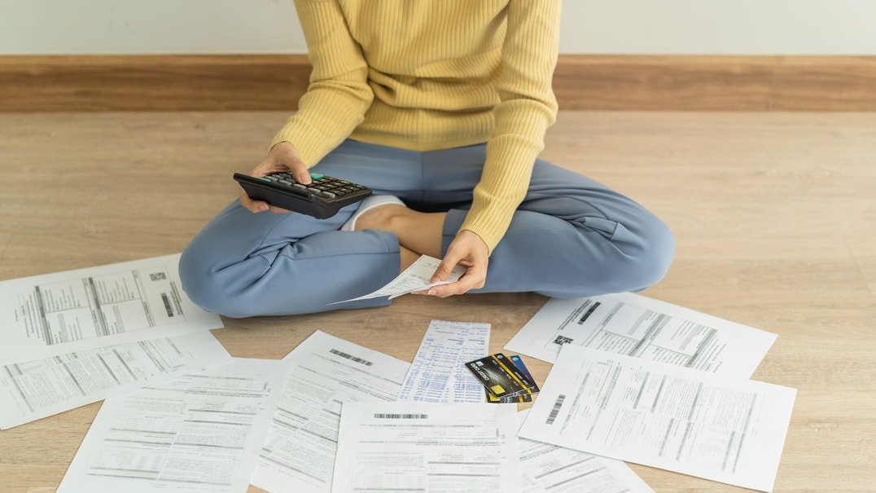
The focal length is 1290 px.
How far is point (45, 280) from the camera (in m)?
1.776
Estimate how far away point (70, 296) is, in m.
1.735
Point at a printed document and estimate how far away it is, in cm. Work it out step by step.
Position in the image: (664, 416)
Edge pixels: (540, 393), (782, 437)
Size in pixels = √((782 − 540)² + (437 − 393)²) = 246 px
Physical size ≈ 28.8 cm
Depth = focal length × physical size ÷ size in pixels = 1290 × 28.8 ÷ 246 = 151.0 cm
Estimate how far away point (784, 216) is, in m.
1.976
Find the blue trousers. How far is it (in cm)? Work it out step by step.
Position in the image: (358, 263)
Edge pixels: (183, 253), (663, 225)
Size in pixels = √((663 − 183)² + (253 − 225)²) = 481 px
Physical size ≈ 61.6 cm
Depth = focal length × physical size ÷ size in pixels = 1290 × 61.6 ÷ 481 = 165.2 cm
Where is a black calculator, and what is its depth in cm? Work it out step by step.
Position in the image: (304, 194)
Edge pixels: (234, 178), (370, 194)
Size in pixels = √((370 − 234)² + (194 − 178)²) = 137 px
Physical size ≈ 16.6 cm
Depth = focal length × physical size ÷ size in pixels = 1290 × 16.6 ÷ 137 = 156.3 cm
